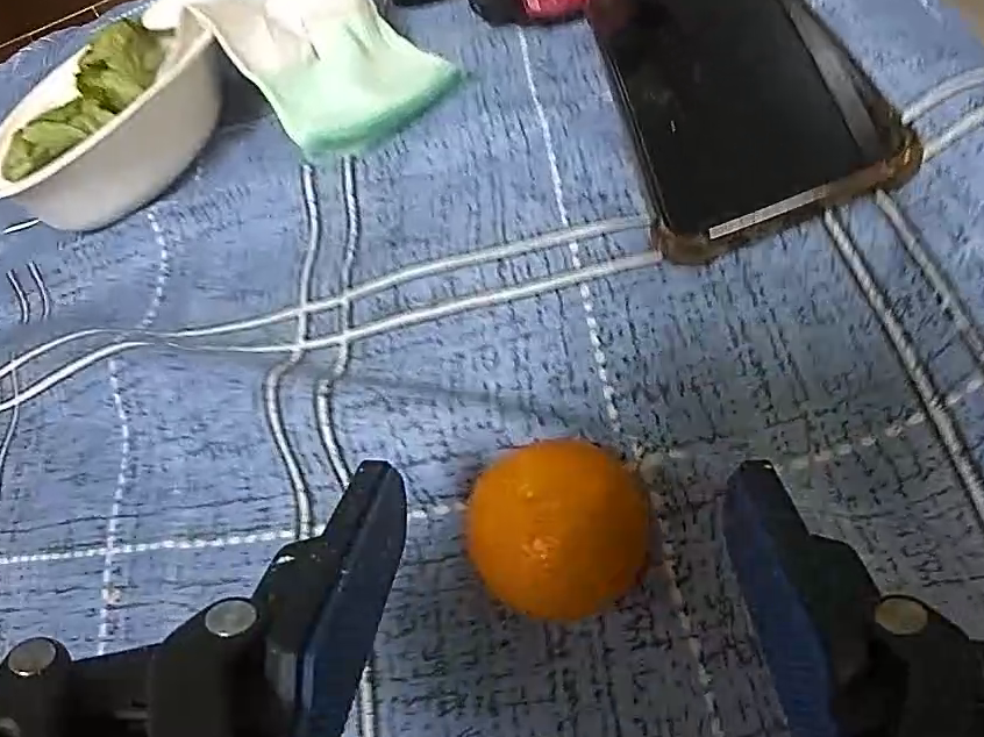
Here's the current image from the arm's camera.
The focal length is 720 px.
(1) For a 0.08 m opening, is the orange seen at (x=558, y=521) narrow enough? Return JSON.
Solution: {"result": true}
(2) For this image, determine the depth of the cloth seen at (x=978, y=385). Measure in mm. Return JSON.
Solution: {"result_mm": 135}
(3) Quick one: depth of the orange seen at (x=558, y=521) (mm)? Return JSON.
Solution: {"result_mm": 121}
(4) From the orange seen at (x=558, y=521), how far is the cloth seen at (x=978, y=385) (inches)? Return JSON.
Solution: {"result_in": 3.7}
